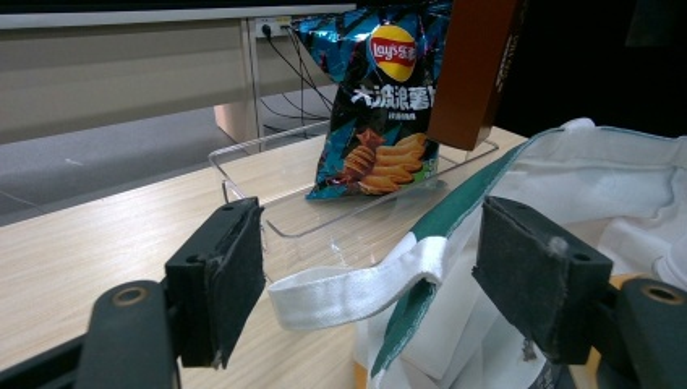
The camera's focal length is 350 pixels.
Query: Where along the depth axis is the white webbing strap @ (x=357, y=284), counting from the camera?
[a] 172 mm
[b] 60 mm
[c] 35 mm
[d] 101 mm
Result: a
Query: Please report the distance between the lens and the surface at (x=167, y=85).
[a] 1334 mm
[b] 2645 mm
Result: a
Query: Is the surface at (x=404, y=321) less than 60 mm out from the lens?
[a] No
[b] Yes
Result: a
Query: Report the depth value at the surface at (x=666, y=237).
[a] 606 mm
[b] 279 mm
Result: b
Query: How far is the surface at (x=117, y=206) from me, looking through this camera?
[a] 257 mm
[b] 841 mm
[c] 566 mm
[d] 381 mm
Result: d
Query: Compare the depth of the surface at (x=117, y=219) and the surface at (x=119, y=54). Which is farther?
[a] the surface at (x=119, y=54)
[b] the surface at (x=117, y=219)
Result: a
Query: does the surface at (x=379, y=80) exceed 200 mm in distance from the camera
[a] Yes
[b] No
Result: a
